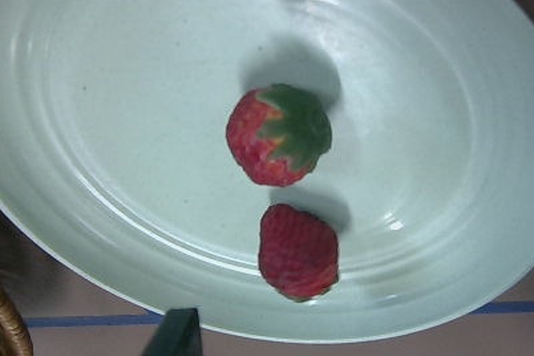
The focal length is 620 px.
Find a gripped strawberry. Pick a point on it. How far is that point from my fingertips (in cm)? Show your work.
Where the fingertips would meet: at (385, 315), depth ≈ 15.9 cm
Gripped strawberry: at (299, 251), depth ≈ 22.9 cm
Forward = object depth − fingertip depth = 22.9 − 15.9 = 7.0 cm
Right of the fingertips ≈ -2.7 cm
Down from the fingertips ≈ -0.6 cm
Total distance = √(forward² + right² + down²) = √(7.0² + (-2.7)² + (-0.6)²) = 7.5 cm
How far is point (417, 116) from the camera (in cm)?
19.6
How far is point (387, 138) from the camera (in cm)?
20.6
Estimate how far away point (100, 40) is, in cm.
18.5
